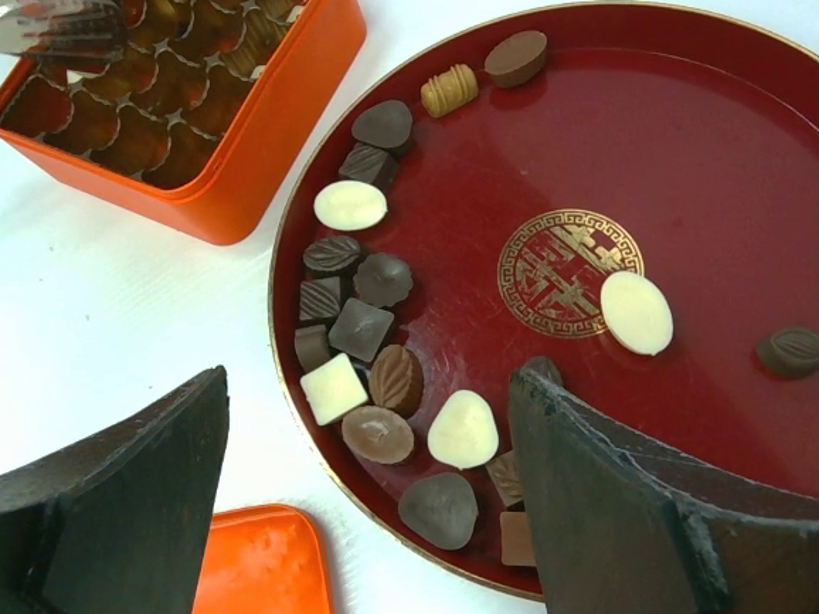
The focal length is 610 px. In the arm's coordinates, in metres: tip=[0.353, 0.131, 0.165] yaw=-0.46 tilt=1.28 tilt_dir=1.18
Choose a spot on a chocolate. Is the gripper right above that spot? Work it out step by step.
Chocolate: at (435, 508)
Where the gripper would land: (439, 459)
Error right in the picture ~ -0.003 m
Error up in the picture ~ -0.021 m
Picture right, in the arm's axes = (cos(yaw), sin(yaw)) = (cos(-0.46), sin(-0.46)) = (0.896, -0.444)
Picture up, in the arm's axes = (-sin(yaw), cos(yaw)) = (0.444, 0.896)
Move = error right * picture right + error up * picture up = -0.003 * (0.896, -0.444) + (-0.021) * (0.444, 0.896) = (-0.012, -0.017) m
Goal = tip + move = (0.353, 0.131) + (-0.012, -0.017) = (0.341, 0.114) m
Length of the move = sqrt((-0.012)**2 + (-0.017)**2) = 0.021 m
Lined up (within 0.02 m)? 0.021 >= 0.02, so no
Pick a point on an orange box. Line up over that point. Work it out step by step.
Orange box: at (214, 209)
Where the gripper would land: (439, 459)
Error right in the picture ~ -0.117 m
Error up in the picture ~ 0.137 m
Picture right, in the arm's axes = (cos(yaw), sin(yaw)) = (cos(-0.46), sin(-0.46)) = (0.896, -0.444)
Picture up, in the arm's axes = (-sin(yaw), cos(yaw)) = (0.444, 0.896)
Move = error right * picture right + error up * picture up = -0.117 * (0.896, -0.444) + 0.137 * (0.444, 0.896) = (-0.044, 0.175) m
Goal = tip + move = (0.353, 0.131) + (-0.044, 0.175) = (0.309, 0.306) m
Length of the move = sqrt((-0.044)**2 + 0.175**2) = 0.180 m
Already lined up (within 0.02 m)? 0.180 >= 0.02, so no
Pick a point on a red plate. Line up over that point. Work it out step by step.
Red plate: at (690, 159)
Where the gripper would land: (439, 459)
Error right in the picture ~ 0.133 m
Error up in the picture ~ 0.146 m
Picture right, in the arm's axes = (cos(yaw), sin(yaw)) = (cos(-0.46), sin(-0.46)) = (0.896, -0.444)
Picture up, in the arm's axes = (-sin(yaw), cos(yaw)) = (0.444, 0.896)
Move = error right * picture right + error up * picture up = 0.133 * (0.896, -0.444) + 0.146 * (0.444, 0.896) = (0.184, 0.072) m
Goal = tip + move = (0.353, 0.131) + (0.184, 0.072) = (0.537, 0.203) m
Length of the move = sqrt(0.184**2 + 0.072**2) = 0.198 m
Already lined up (within 0.02 m)? 0.198 >= 0.02, so no
